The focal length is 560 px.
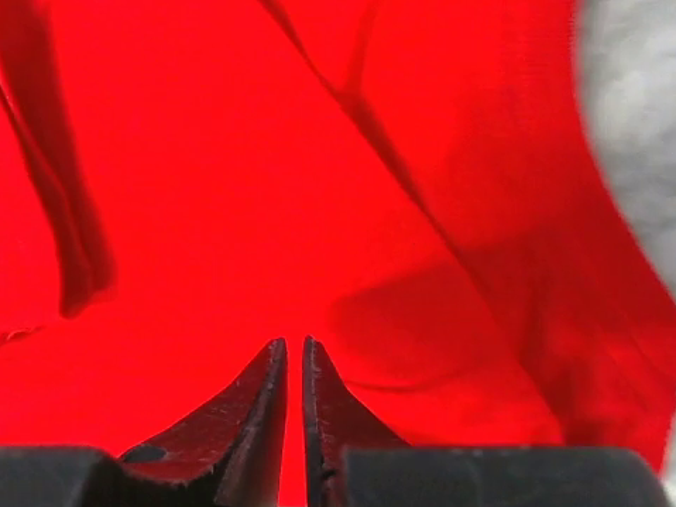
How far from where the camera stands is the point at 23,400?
0.207 m

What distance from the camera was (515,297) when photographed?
16.1 centimetres

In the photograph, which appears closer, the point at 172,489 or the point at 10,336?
the point at 172,489

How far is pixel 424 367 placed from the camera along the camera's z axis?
164 millimetres

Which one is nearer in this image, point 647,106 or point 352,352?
point 647,106

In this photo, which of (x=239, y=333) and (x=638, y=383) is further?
(x=239, y=333)

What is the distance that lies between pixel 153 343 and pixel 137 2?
0.107 metres

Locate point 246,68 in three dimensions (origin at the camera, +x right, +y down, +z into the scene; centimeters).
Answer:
(-2.6, -5.2, 15.7)

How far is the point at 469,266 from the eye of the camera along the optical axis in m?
0.161

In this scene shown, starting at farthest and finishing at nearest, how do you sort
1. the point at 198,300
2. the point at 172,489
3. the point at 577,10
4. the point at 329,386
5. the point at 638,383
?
the point at 198,300, the point at 638,383, the point at 577,10, the point at 329,386, the point at 172,489

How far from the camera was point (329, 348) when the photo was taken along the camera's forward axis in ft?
0.562

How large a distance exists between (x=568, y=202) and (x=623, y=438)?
72mm

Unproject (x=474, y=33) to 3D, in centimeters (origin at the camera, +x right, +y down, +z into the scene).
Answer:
(3.3, -5.4, 14.1)

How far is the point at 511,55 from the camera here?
0.141m

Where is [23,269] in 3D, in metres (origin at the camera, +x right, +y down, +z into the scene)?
(-0.109, 0.005, 0.186)

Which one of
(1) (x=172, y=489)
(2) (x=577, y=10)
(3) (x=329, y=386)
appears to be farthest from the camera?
(2) (x=577, y=10)

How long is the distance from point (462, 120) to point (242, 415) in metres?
0.095

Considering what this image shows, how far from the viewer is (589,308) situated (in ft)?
0.515

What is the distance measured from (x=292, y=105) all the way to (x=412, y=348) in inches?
3.07

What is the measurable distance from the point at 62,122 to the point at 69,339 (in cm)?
7.6

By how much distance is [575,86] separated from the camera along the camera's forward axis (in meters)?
0.142

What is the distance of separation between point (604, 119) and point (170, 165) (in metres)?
0.123

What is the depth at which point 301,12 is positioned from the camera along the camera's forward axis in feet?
0.484
